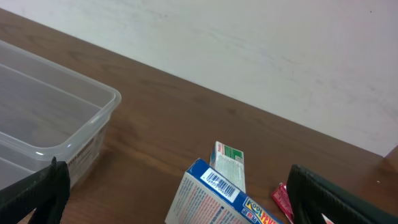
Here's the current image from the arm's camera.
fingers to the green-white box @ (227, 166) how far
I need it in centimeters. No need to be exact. Approximately 26 centimeters.
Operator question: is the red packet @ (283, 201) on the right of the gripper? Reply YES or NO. YES.
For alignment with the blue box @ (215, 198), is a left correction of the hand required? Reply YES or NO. NO.
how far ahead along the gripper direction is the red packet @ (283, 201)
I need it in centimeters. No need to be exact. Approximately 17 centimeters.
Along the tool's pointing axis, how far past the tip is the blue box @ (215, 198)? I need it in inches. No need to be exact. Approximately 3 inches.
